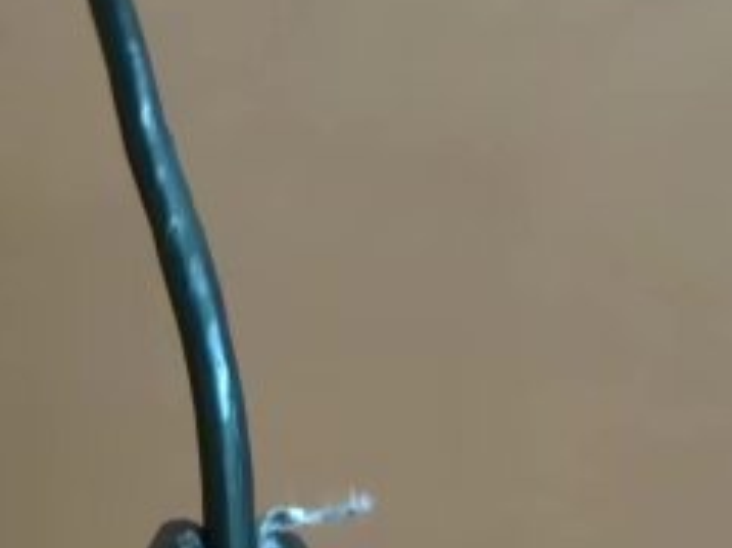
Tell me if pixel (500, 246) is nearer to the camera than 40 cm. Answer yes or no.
Yes
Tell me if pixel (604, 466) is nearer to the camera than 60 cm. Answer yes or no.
Yes
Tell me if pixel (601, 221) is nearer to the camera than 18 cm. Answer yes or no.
No
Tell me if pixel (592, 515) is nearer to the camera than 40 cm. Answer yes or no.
Yes
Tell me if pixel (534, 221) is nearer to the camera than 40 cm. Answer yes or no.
Yes
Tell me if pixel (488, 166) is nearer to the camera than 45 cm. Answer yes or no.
Yes
